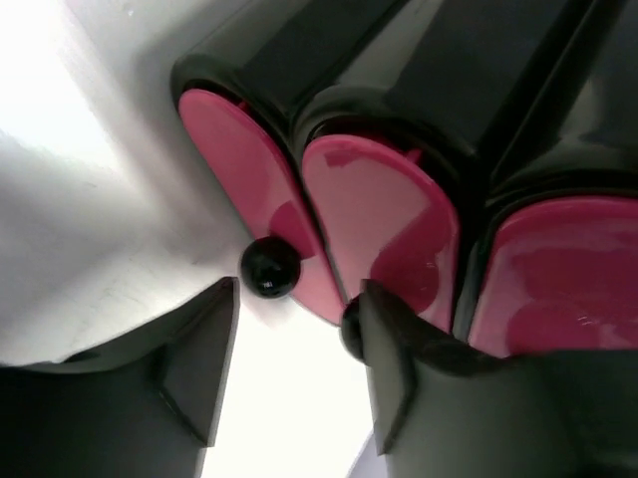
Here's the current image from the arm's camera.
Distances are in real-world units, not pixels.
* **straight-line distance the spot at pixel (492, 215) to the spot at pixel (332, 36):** 7.5 centimetres
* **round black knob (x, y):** (270, 270)
